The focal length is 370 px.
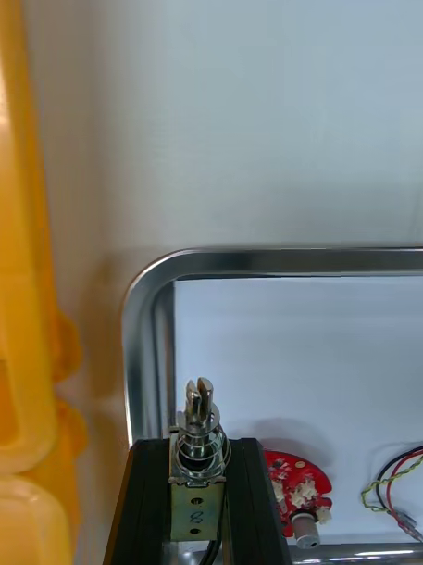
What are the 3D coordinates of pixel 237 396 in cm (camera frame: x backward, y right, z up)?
(-22.8, 1.6, -7.1)

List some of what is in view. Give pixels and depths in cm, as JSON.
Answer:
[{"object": "metal tray", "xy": [148, 307], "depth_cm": 18.1}]

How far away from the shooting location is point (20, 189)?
121 millimetres

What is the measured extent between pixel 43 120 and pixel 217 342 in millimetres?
149

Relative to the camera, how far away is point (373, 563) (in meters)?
0.270

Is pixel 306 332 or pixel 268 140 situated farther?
pixel 306 332

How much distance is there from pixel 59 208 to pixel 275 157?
116 mm

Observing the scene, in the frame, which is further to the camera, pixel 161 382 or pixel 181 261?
pixel 161 382

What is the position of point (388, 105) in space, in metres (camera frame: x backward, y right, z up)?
(-0.185, 0.089, 0.090)

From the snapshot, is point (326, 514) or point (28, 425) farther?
point (326, 514)

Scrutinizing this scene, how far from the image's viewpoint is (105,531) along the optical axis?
0.256 metres

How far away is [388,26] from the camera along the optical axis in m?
0.174

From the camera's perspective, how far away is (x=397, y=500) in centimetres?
26.6

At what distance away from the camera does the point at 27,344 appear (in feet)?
0.454

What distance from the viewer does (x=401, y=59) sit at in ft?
0.586

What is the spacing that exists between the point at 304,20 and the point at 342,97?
0.040 m

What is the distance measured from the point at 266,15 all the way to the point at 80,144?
4.26 inches

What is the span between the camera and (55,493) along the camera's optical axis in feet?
0.542
